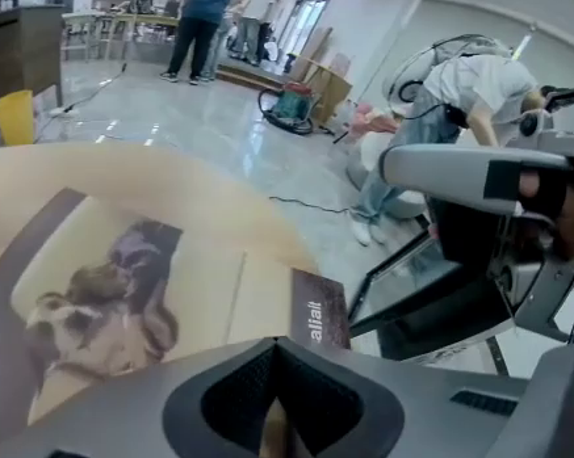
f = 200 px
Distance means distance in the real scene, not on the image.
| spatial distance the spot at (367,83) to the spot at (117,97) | 3.1 meters |
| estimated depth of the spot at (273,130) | 1.7 meters |
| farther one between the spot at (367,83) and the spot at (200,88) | the spot at (367,83) |
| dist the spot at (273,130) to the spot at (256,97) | 1.1 meters |
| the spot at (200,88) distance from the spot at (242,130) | 1.1 meters |
